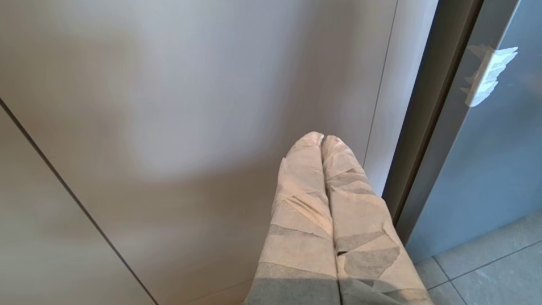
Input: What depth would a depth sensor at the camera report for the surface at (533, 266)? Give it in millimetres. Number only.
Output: 971
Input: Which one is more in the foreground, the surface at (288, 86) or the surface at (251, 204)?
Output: surface at (288, 86)
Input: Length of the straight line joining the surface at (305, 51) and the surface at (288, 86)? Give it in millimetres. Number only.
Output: 51
